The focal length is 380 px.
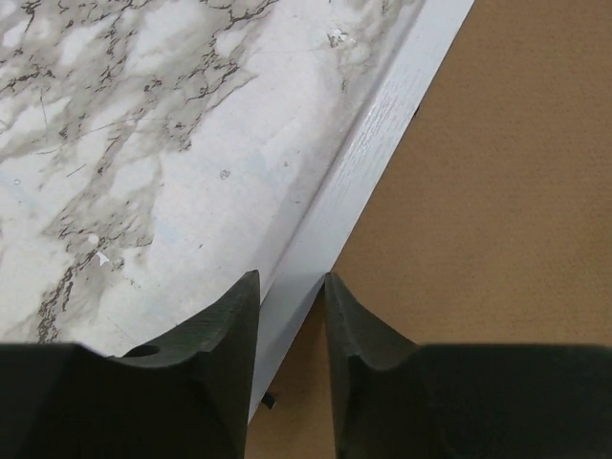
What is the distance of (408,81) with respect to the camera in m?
0.153

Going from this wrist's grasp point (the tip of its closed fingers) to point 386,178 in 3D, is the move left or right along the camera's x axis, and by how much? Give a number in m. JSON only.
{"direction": "right", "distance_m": 0.039}

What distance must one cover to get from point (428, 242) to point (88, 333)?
15.4cm

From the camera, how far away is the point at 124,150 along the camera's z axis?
165 mm

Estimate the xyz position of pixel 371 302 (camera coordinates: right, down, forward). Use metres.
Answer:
(0.026, 0.028, 0.155)

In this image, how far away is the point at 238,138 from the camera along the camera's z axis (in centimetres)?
16.9

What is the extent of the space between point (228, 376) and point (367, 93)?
0.457 feet

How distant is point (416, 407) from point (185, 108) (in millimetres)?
164

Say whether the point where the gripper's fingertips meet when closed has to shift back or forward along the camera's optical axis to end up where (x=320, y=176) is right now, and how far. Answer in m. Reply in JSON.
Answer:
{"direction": "forward", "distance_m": 0.023}

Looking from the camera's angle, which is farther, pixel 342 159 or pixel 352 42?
pixel 352 42

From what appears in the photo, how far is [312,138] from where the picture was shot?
172mm

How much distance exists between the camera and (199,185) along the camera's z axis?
0.551ft

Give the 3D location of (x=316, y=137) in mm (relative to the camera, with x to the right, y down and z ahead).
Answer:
(3, -44, 172)

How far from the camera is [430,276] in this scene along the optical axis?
15.8 centimetres

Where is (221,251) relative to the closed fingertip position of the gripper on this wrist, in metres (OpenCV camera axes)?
(-0.033, -0.011, 0.020)

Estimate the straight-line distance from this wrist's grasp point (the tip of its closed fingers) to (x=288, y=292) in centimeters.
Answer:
0.6

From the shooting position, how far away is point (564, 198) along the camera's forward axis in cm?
16.4

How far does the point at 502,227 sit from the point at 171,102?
15.5cm

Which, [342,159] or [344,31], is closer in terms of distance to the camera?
[342,159]

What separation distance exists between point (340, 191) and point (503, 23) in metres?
0.101

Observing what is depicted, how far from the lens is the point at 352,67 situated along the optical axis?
0.173m

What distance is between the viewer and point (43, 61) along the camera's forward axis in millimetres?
161

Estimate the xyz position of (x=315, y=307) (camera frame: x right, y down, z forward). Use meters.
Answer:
(0.002, 0.030, 0.154)

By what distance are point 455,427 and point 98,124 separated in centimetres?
18.1
